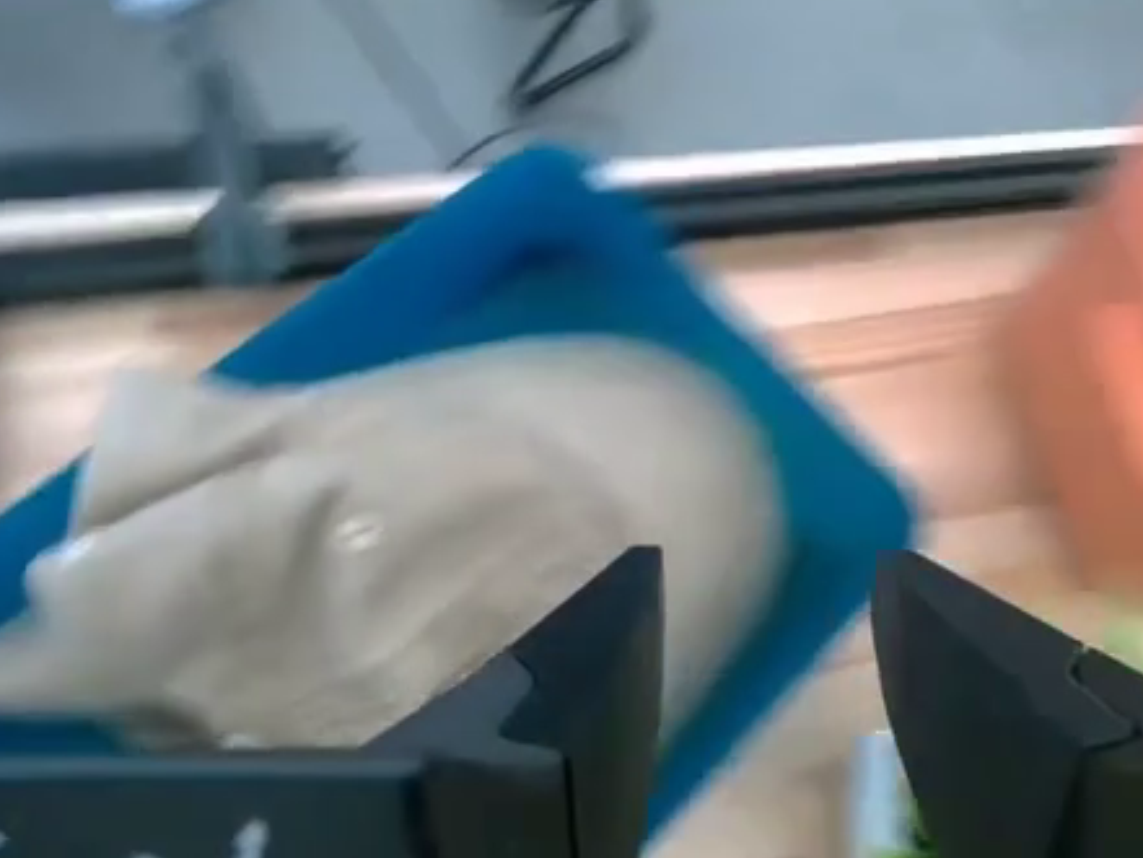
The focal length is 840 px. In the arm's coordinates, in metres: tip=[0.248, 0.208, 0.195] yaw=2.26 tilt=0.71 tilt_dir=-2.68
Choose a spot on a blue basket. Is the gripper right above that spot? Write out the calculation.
Blue basket: pixel (537, 257)
Where the gripper would land: (621, 687)
Error right in the image ≈ -0.039 m
Error up in the image ≈ 0.162 m
Image right, in the arm's axes = (cos(yaw), sin(yaw)) = (cos(2.26), sin(2.26)) = (-0.636, 0.772)
Image up, in the arm's axes = (-sin(yaw), cos(yaw)) = (-0.772, -0.636)
Move = error right · image right + error up · image up = -0.039 · (-0.636, 0.772) + 0.162 · (-0.772, -0.636) = (-0.100, -0.133) m
New position = tip + move = (0.248, 0.208) + (-0.100, -0.133) = (0.148, 0.075) m
Length of the move = √((-0.100)² + (-0.133)²) = 0.166 m
Lined up (within 0.02 m)? 0.166 ≥ 0.02, so no
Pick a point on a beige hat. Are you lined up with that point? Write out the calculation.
Beige hat: pixel (335, 530)
Where the gripper would land: (621, 687)
Error right in the image ≈ -0.079 m
Error up in the image ≈ 0.029 m
Image right, in the arm's axes = (cos(yaw), sin(yaw)) = (cos(2.26), sin(2.26)) = (-0.636, 0.772)
Image up, in the arm's axes = (-sin(yaw), cos(yaw)) = (-0.772, -0.636)
Move = error right · image right + error up · image up = -0.079 · (-0.636, 0.772) + 0.029 · (-0.772, -0.636) = (0.028, -0.079) m
New position = tip + move = (0.248, 0.208) + (0.028, -0.079) = (0.276, 0.129) m
Length of the move = √(0.028² + (-0.079)²) = 0.084 m
Lined up (within 0.02 m)? 0.084 ≥ 0.02, so no
